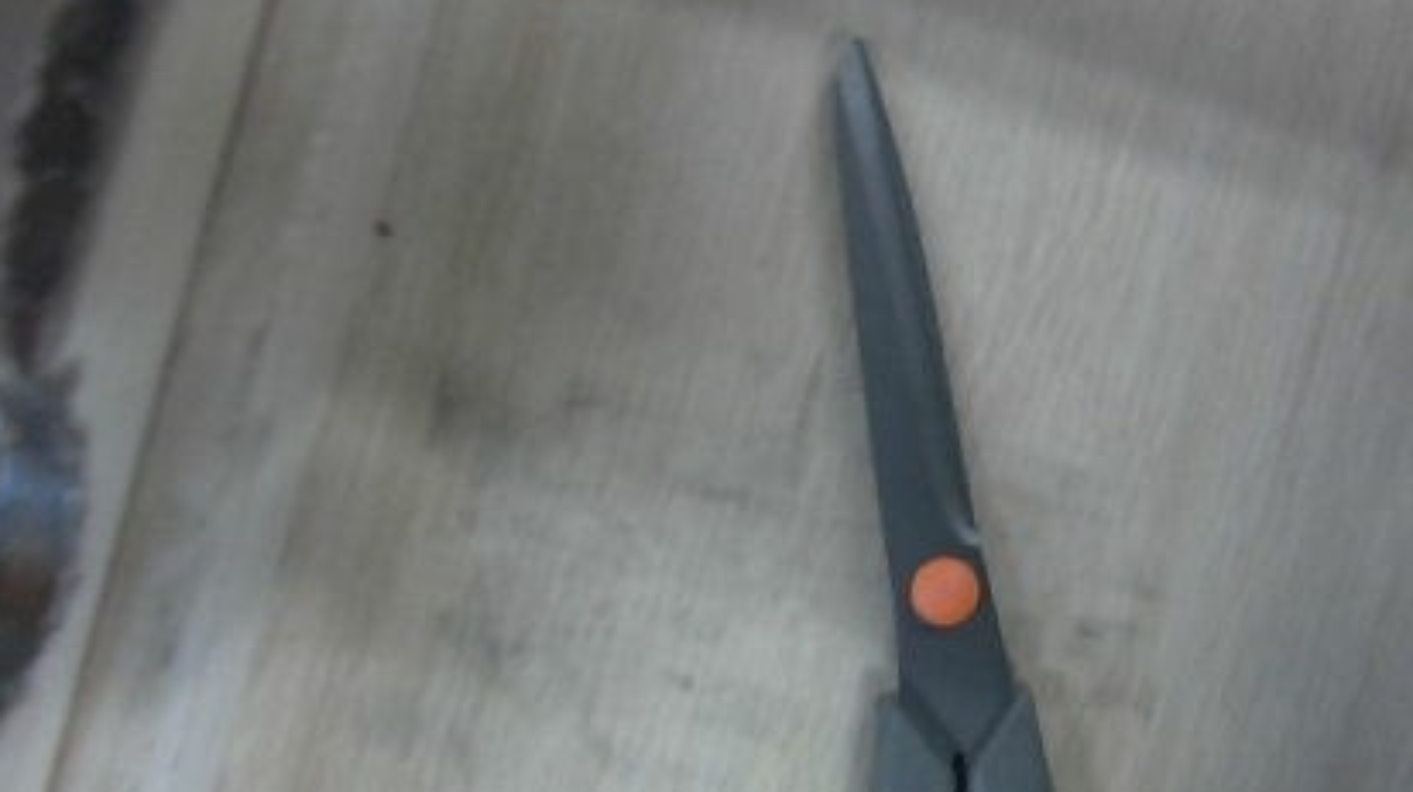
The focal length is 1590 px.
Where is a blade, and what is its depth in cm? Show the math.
Pixel: (958, 680)
Opposite edges: (834, 88), (971, 746)
Apparent size = √((971 - 834)² + (746 - 88)²) = 672 px
Actual size ≈ 9.8 cm
Distance from the camera = focal length × actual size / apparent size = 1590 × 9.8 / 672 = 23.2 cm
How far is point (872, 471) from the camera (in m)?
0.236
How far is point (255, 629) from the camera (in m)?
0.222
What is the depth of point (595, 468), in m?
0.231
